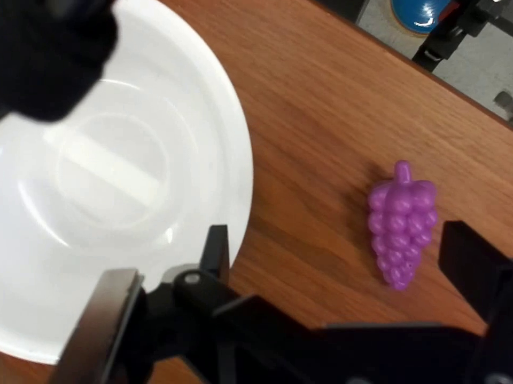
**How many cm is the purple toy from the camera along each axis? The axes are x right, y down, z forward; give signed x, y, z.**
(8.1, 1.6, 23.9)

